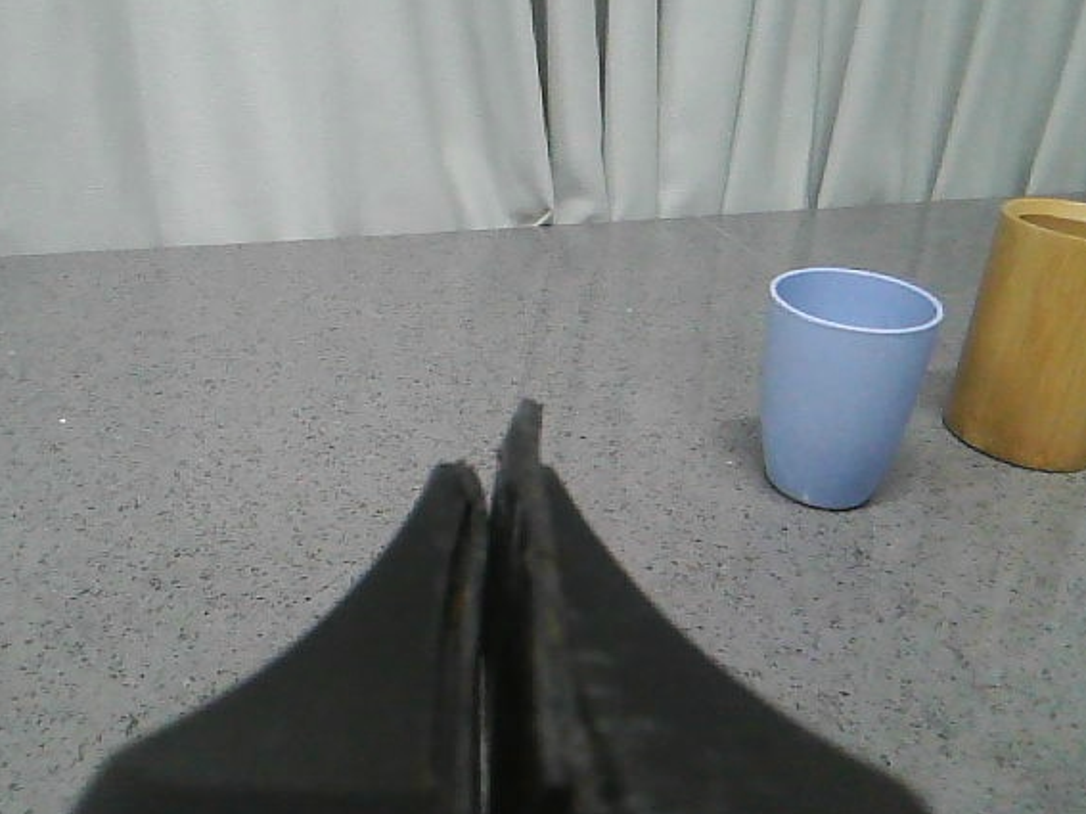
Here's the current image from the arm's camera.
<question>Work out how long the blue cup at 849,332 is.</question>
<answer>12.0 centimeters</answer>
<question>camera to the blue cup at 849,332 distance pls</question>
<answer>41.8 centimeters</answer>
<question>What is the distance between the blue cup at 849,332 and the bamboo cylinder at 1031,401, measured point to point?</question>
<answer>15.4 centimeters</answer>
